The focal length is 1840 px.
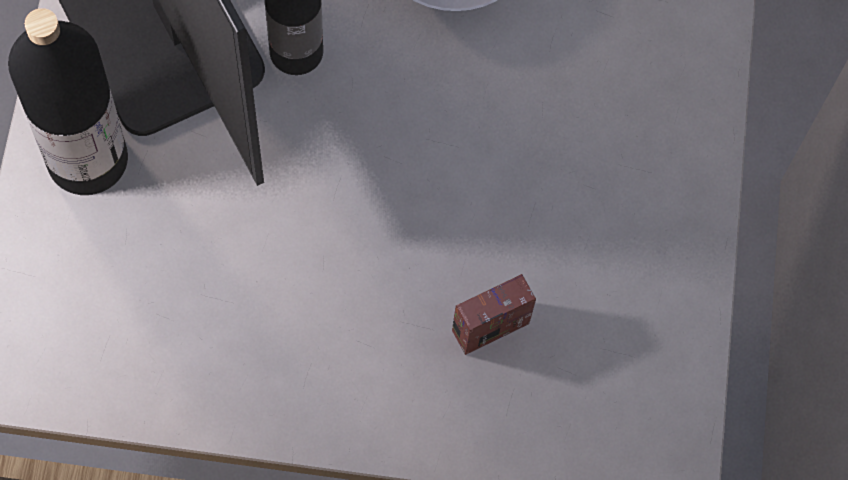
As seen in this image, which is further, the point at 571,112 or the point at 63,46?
the point at 571,112

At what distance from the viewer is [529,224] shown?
77.86 inches

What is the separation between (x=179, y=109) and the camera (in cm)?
200.1

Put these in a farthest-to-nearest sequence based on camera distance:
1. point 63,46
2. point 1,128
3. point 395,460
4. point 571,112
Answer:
point 1,128 → point 571,112 → point 395,460 → point 63,46

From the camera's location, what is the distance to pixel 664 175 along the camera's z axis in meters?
2.004

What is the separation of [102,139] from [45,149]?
6.1cm

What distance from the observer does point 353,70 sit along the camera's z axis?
2.037 meters

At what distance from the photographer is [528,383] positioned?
1913 mm

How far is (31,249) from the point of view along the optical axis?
1948 mm

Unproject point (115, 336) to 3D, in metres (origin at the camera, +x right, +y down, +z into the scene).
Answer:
(-0.322, 0.101, 1.916)

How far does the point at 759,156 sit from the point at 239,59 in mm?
1398

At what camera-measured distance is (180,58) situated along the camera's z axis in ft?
6.639

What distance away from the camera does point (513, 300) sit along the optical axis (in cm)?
185.9

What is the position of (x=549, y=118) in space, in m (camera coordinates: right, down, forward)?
(0.138, -0.134, 2.024)

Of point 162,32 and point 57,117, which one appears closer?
point 57,117

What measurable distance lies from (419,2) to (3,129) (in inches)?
39.17

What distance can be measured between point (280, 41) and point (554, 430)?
19.85 inches
